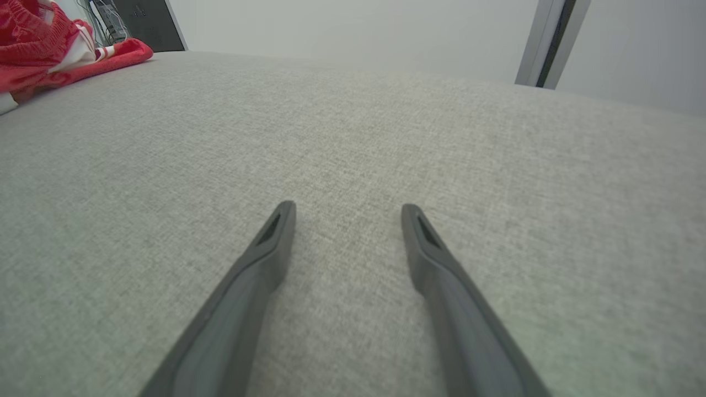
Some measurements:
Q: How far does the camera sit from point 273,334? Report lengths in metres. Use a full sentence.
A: Point 273,334 is at a depth of 0.076 m.
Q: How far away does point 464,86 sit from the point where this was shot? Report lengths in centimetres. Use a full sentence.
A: Along the camera's viewing axis, point 464,86 is 20.3 cm out.
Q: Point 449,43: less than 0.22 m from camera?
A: No
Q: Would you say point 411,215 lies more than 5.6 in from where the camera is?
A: No
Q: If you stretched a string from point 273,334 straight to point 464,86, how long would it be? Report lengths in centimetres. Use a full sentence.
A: Going straight from point 273,334 to point 464,86 covers 20.7 cm.
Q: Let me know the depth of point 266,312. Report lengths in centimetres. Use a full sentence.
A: Measured from the camera, point 266,312 is 8.1 cm away.
